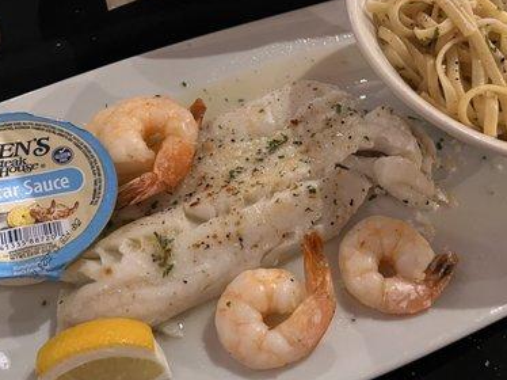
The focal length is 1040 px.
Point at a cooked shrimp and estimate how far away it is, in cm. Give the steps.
Position in the image: (277, 301)
Endpoints: (228, 352), (328, 269)
Apparent span = √((328 - 228)² + (352 - 269)²) = 130 px
Real span ≈ 4.9 cm
Depth = focal length × real span / apparent span = 1040 × 4.9 / 130 = 39.2 cm
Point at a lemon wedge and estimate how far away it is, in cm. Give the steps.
Position in the image: (98, 361)
Endpoints: (37, 375), (159, 346)
Apparent span = √((159 - 37)² + (375 - 346)²) = 125 px
Real span ≈ 4.6 cm
Depth = focal length × real span / apparent span = 1040 × 4.6 / 125 = 38.3 cm
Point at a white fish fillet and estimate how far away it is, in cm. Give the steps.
Position in the image: (248, 201)
Endpoints: (58, 310), (403, 120)
Apparent span = √((403 - 58)² + (310 - 120)²) = 394 px
Real span ≈ 16.5 cm
Depth = focal length × real span / apparent span = 1040 × 16.5 / 394 = 43.6 cm
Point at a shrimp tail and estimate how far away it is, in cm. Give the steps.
Position in the image: (316, 266)
Endpoints: (311, 232), (321, 293)
Apparent span = √((321 - 311)² + (293 - 232)²) = 62 px
Real span ≈ 2.5 cm
Depth = focal length × real span / apparent span = 1040 × 2.5 / 62 = 41.9 cm
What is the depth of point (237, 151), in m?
0.456
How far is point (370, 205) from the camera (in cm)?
45.4
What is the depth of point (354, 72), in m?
0.507
